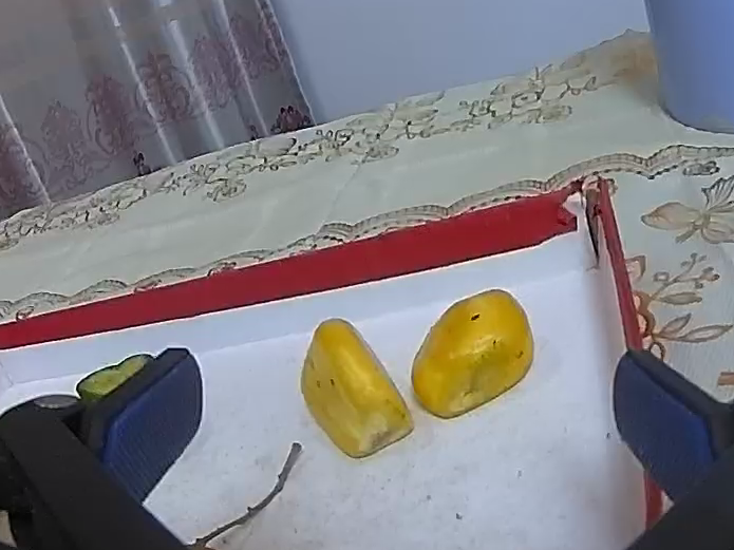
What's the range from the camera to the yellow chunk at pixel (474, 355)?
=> Estimated at 0.243 metres.
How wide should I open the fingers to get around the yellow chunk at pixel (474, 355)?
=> About 0.043 metres.
